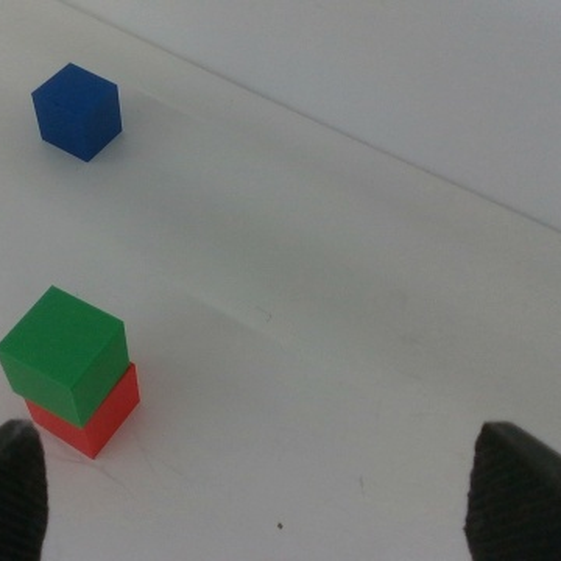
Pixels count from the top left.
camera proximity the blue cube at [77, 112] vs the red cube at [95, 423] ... the red cube
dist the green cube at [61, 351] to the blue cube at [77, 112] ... 0.254 m
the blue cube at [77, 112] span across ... 0.078 m
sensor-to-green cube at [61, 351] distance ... 0.386 m
